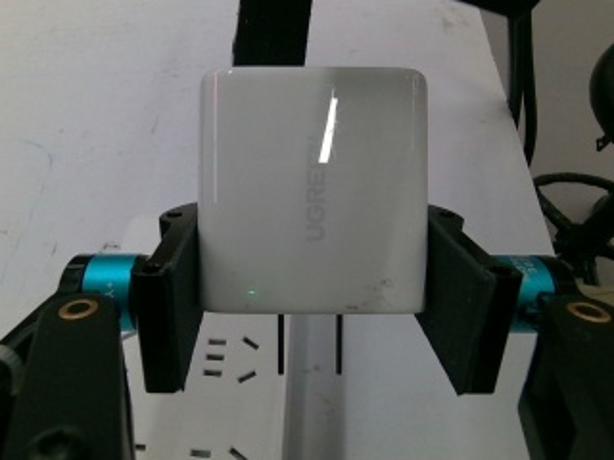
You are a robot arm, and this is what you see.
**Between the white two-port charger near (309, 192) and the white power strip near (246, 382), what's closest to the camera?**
The white two-port charger

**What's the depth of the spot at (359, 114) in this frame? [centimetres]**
Approximately 8.2 cm

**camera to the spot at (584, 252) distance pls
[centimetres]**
Approximately 87.1 cm

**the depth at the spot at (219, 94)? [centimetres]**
Approximately 8.3 cm

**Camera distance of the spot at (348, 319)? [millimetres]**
Approximately 208 mm

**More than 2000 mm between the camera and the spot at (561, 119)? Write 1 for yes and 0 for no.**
0

